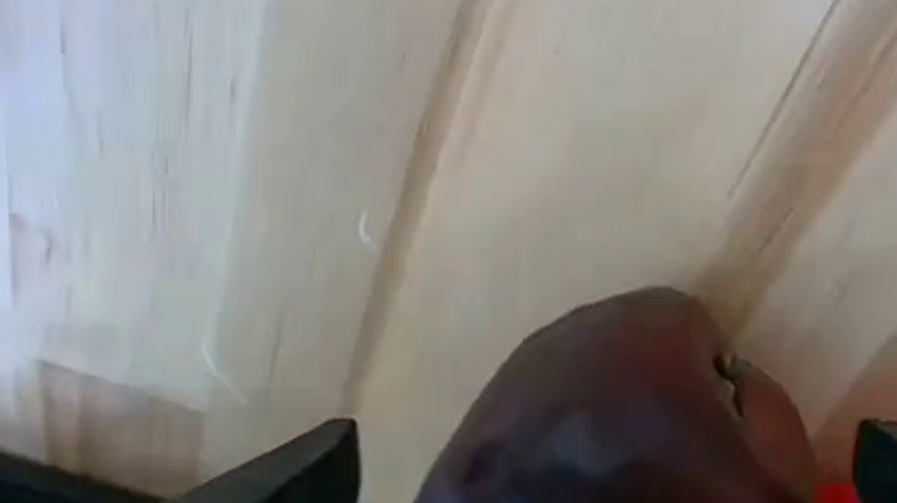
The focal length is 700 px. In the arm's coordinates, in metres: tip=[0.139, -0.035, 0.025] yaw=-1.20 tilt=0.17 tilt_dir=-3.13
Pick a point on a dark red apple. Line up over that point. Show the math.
Dark red apple: at (611, 497)
Where the gripper would land: (612, 448)
Gap right in the picture ≈ 0.000 m
Gap up in the picture ≈ -0.002 m
Picture right, in the arm's axes = (cos(yaw), sin(yaw)) = (cos(-1.20), sin(-1.20)) = (0.362, -0.932)
Picture up, in the arm's axes = (-sin(yaw), cos(yaw)) = (0.932, 0.362)
Move = gap right × picture right + gap up × picture up = 0.000 × (0.362, -0.932) + (-0.002) × (0.932, 0.362) = (-0.002, -0.001) m
Target = tip + move = (0.139, -0.035) + (-0.002, -0.001) = (0.137, -0.036) m
Distance to move = √((-0.002)² + (-0.001)²) = 0.002 m
Lined up before the move (within 0.02 m)? 0.002 < 0.02, so yes
